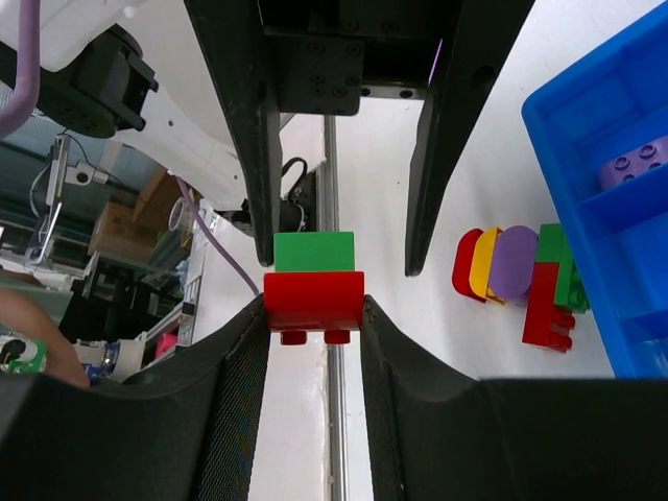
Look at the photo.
**Question:** Depth estimate for the surface at (471, 201), please. Use centimetres.
**Answer:** 42.7 centimeters.

**Question:** Depth estimate for the surface at (436, 143), please. Use centimetres.
**Answer:** 14.5 centimeters.

**Question:** Depth estimate for the surface at (275, 406), please. Use centimetres.
**Answer:** 59.1 centimeters.

